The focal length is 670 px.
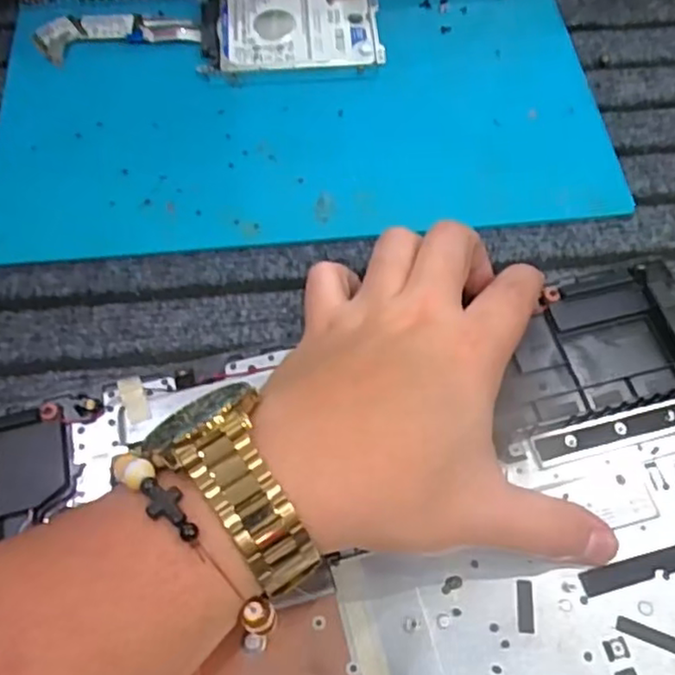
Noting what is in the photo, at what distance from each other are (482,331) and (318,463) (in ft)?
0.306

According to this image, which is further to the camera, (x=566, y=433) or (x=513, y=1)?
(x=513, y=1)

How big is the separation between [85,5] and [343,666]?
429mm

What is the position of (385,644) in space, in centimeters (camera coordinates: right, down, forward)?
(1.8, 11.8, 26.0)

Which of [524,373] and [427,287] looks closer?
[427,287]

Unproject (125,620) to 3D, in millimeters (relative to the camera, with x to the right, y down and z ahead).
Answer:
(-61, 81, 194)

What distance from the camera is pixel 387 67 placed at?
0.410 m

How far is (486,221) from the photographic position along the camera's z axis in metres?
0.360

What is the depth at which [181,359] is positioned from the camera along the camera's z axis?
32.4cm

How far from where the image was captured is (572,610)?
267mm

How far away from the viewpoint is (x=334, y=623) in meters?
0.266

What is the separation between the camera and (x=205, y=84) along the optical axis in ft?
1.329

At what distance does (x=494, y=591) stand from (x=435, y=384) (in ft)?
0.307

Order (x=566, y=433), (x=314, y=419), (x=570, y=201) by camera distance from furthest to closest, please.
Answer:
(x=570, y=201) → (x=566, y=433) → (x=314, y=419)

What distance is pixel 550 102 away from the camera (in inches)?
15.79

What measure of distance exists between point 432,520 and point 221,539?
7.3 centimetres

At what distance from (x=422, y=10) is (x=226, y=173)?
7.07 inches

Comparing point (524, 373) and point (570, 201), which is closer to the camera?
point (524, 373)

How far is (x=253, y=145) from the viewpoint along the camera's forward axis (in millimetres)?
385

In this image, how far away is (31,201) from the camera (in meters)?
0.367

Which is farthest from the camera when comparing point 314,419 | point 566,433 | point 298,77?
point 298,77

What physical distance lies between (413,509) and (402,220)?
0.179 meters

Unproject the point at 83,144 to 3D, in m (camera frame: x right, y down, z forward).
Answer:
(-0.148, -0.112, 0.389)
